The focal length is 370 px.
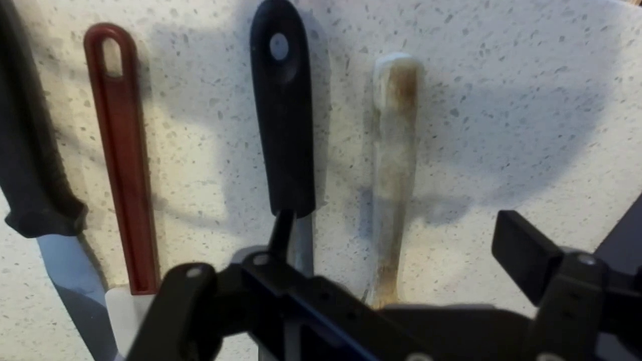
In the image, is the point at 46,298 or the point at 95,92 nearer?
the point at 95,92

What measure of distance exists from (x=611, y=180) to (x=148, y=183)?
1.020ft

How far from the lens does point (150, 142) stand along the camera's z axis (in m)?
0.194

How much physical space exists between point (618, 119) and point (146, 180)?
291mm

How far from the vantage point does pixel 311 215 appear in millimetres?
237

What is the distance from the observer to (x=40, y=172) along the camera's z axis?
0.581 feet

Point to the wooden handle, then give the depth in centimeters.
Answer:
[395,150], 20.3 centimeters

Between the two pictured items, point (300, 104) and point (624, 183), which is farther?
point (624, 183)

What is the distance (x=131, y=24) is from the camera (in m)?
0.163

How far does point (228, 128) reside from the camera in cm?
19.7

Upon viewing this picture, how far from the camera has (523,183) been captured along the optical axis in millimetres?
253

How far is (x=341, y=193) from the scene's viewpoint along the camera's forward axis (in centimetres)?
23.2

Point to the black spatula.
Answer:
(284,116)

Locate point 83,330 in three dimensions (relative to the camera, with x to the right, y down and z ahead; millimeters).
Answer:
(-166, 103, 255)

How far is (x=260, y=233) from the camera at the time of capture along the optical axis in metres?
0.239

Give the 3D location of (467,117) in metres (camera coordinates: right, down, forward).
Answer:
(0.085, -0.038, 0.217)

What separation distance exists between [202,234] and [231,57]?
0.112m

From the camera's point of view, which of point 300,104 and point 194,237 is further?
point 194,237

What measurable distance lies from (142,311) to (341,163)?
0.165 meters
